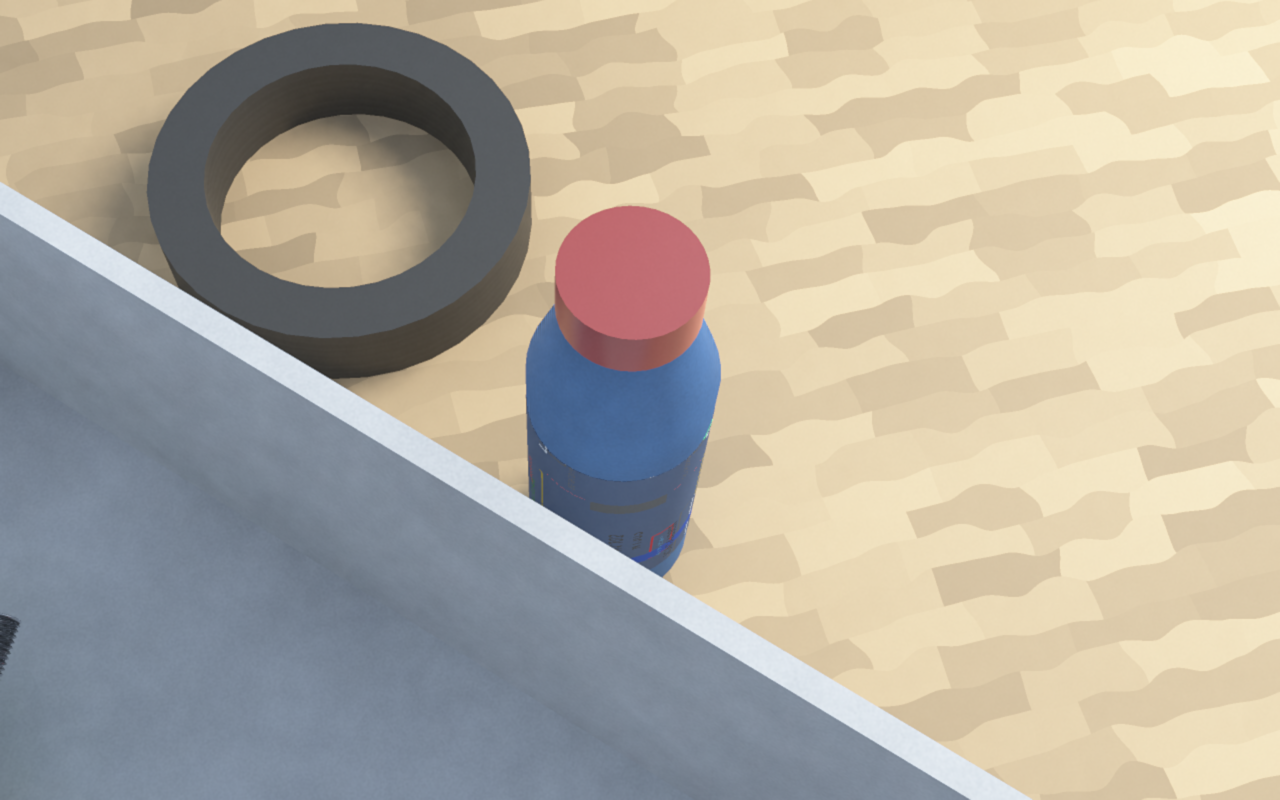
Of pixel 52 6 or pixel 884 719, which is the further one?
pixel 52 6

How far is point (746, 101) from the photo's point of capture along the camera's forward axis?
1.539 ft

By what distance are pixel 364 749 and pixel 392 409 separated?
0.313 feet

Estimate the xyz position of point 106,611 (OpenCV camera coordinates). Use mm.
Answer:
(-137, 54, 382)

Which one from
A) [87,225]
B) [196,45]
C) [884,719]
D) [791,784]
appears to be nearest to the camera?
[884,719]

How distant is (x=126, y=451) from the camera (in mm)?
402

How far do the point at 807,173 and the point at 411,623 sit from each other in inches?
7.24

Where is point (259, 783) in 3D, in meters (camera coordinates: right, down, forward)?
(-0.093, 0.094, 0.365)

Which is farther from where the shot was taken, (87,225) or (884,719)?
(87,225)

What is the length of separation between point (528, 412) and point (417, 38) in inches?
6.42

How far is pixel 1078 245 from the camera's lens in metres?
0.452

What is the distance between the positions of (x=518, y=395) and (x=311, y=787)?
120 mm

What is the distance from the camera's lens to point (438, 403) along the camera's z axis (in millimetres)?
417

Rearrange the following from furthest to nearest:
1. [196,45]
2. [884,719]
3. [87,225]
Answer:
[196,45] > [87,225] > [884,719]

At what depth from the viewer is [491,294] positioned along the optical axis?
42.0cm

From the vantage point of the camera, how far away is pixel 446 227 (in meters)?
0.443

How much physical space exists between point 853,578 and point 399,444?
0.163 m

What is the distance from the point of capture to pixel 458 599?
0.340m

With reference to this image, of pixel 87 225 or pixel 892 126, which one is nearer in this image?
pixel 87 225

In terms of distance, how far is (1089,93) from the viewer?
478 mm

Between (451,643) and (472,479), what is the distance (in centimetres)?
11.4

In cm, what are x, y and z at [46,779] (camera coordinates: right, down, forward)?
(-14.5, 9.3, 36.3)

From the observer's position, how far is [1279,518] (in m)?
0.415
